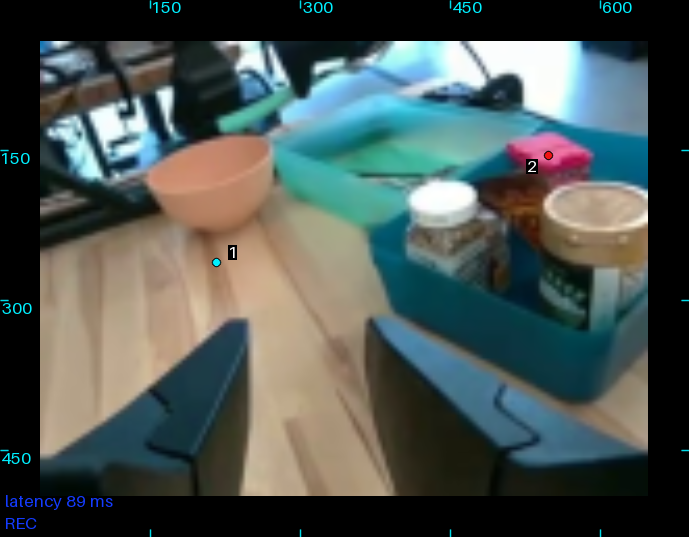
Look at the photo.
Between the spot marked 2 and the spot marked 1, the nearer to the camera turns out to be the spot marked 2.
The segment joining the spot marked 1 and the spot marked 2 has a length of 33 cm.
